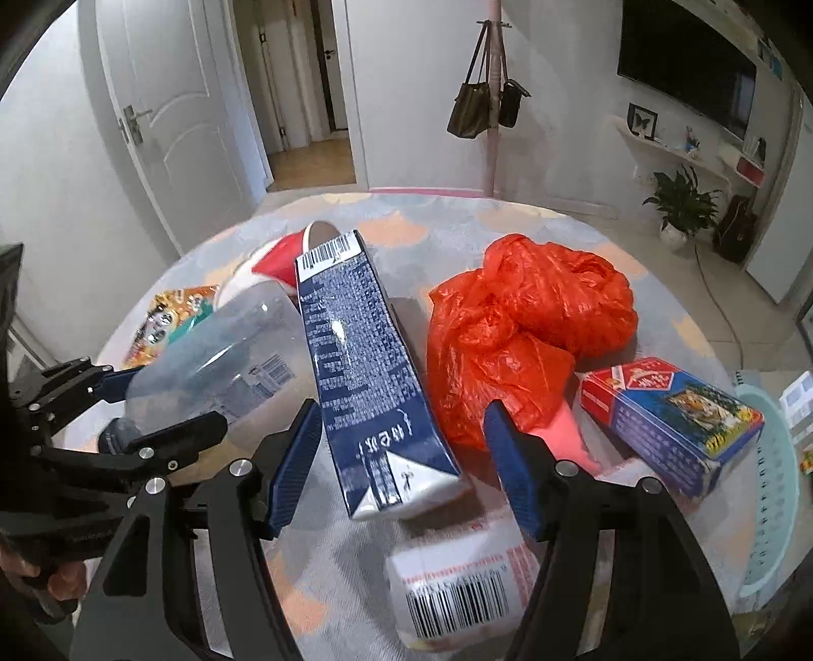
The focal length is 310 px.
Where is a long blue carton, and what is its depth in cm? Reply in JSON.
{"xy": [396, 467], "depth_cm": 8.9}
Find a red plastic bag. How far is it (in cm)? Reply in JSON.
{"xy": [509, 324], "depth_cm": 14.0}
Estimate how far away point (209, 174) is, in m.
1.309
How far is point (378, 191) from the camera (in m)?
1.664
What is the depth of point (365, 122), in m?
1.338
